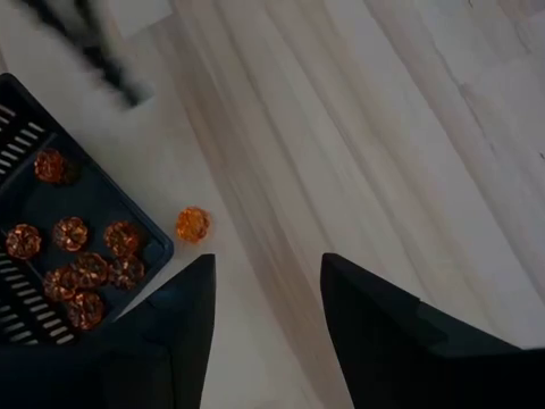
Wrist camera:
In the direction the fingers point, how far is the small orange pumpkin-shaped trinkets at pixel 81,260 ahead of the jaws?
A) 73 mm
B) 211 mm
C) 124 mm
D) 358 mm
C) 124 mm

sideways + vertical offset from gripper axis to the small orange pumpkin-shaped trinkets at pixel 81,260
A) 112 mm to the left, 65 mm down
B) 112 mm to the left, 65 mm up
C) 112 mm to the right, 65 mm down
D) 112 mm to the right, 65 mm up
A) 112 mm to the left, 65 mm down

